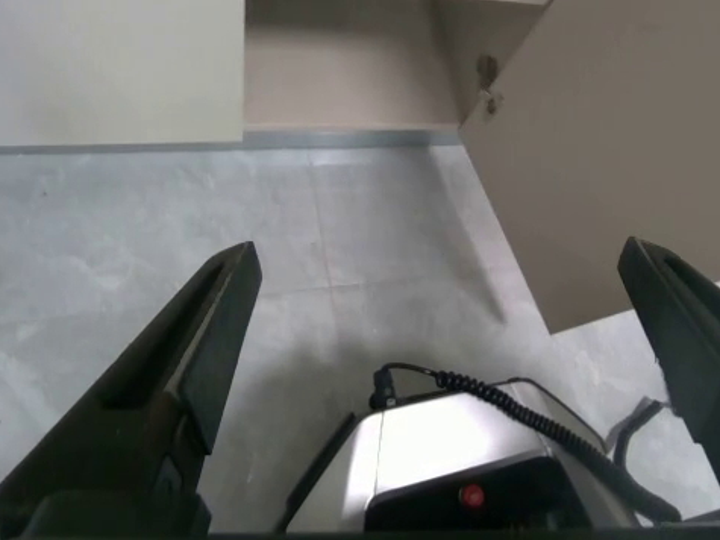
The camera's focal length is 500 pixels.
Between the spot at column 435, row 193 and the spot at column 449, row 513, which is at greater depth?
The spot at column 435, row 193
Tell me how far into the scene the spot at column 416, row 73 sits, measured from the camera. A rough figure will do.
0.88 m
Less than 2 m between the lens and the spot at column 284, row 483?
Yep
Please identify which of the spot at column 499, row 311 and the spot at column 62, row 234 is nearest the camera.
The spot at column 62, row 234
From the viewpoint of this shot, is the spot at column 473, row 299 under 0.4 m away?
Nope
